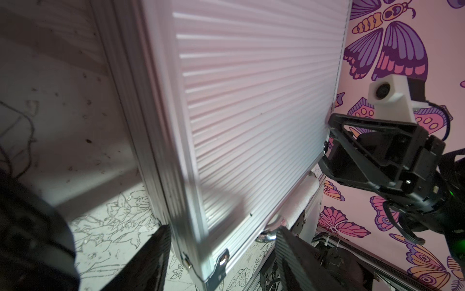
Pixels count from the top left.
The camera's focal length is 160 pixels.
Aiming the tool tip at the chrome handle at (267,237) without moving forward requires 0.034 metres right and 0.035 metres down.
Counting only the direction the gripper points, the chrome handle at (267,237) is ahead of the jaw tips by 0.023 metres.
